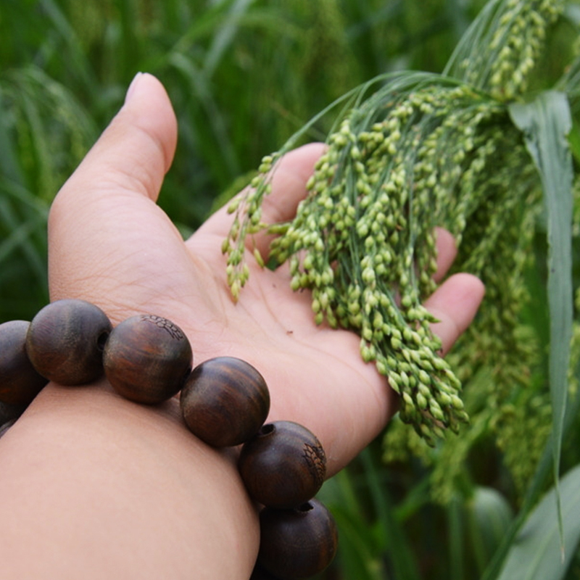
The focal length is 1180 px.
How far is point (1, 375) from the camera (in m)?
0.287
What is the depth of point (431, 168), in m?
0.329
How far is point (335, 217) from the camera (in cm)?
31.7
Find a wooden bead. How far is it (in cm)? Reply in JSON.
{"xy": [147, 359], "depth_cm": 27.4}
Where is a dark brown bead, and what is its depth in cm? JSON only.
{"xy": [225, 402], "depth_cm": 27.2}
